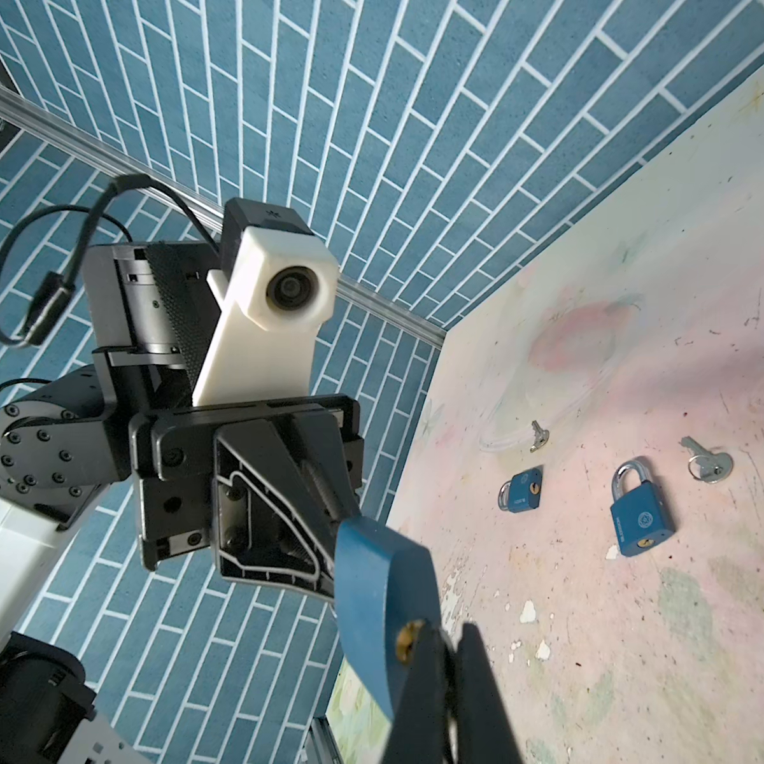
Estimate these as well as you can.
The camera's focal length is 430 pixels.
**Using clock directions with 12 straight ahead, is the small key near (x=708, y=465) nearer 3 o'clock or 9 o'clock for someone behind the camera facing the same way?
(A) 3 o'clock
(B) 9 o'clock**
A

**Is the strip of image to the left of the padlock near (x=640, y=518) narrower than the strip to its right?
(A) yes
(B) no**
B

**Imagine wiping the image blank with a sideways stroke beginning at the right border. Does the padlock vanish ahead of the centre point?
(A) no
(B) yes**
B

